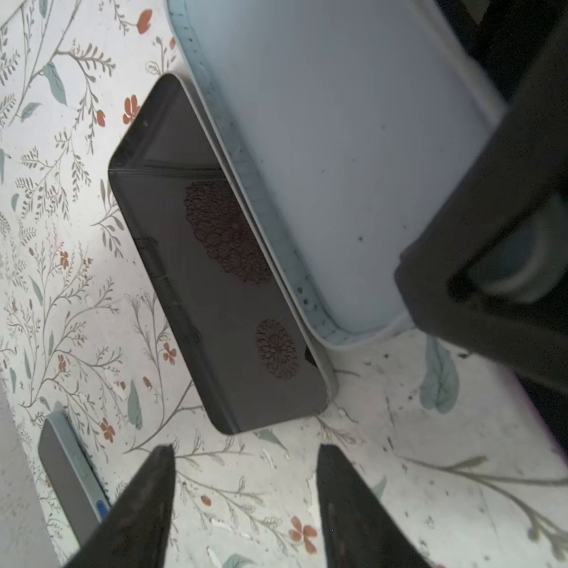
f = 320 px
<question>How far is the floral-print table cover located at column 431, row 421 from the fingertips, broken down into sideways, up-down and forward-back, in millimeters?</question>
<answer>56mm to the right, 7mm up, 7mm forward</answer>
